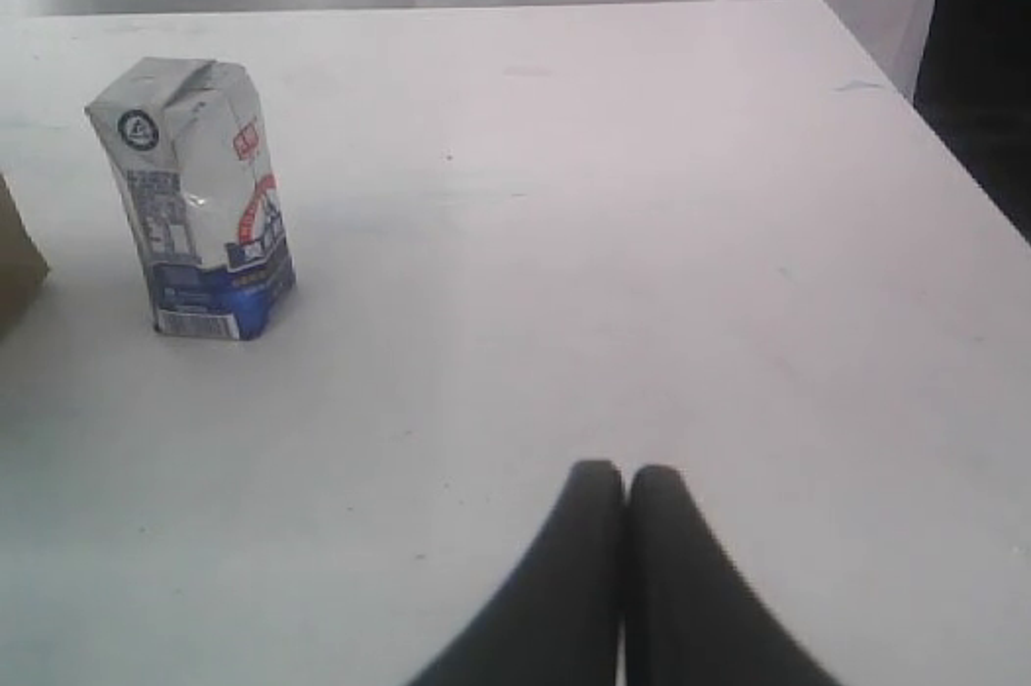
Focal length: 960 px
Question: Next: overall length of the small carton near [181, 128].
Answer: 0.112 metres

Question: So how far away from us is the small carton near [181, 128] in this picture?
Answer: 0.343 metres

